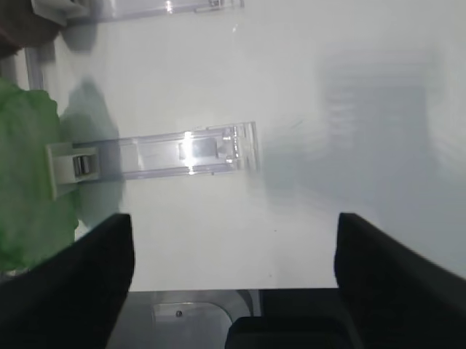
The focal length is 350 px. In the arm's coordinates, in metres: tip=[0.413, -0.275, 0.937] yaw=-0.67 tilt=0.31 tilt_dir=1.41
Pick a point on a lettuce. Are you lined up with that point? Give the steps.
Lettuce: pixel (26, 174)
Where the gripper would land: (263, 174)
Offset right in the picture ~ -0.141 m
Offset up in the picture ~ 0.006 m
Picture right, in the arm's axes = (cos(yaw), sin(yaw)) = (cos(-0.67), sin(-0.67)) = (0.784, -0.621)
Picture up, in the arm's axes = (-sin(yaw), cos(yaw)) = (0.621, 0.784)
Move = offset right * picture right + offset up * picture up = -0.141 * (0.784, -0.621) + 0.006 * (0.621, 0.784) = (-0.107, 0.092) m
New position = tip + move = (0.413, -0.275) + (-0.107, 0.092) = (0.306, -0.183) m
Length of the move = sqrt((-0.107)**2 + 0.092**2) = 0.141 m
Lined up (within 0.02 m)? 0.141 >= 0.02, so no
